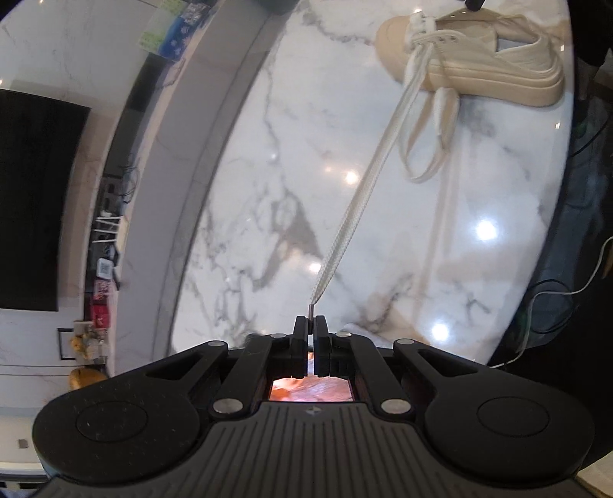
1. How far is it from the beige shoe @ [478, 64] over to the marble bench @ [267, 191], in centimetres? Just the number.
36.0
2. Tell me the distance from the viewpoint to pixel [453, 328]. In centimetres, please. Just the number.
26.6
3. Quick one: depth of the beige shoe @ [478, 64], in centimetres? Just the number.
19.8
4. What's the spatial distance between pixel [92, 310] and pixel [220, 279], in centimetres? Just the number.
174.4
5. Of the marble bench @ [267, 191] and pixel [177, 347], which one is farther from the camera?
pixel [177, 347]
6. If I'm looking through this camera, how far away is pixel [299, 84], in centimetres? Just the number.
43.8
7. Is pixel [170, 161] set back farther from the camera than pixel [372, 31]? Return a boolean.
True
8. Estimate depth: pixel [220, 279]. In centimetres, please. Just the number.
52.2
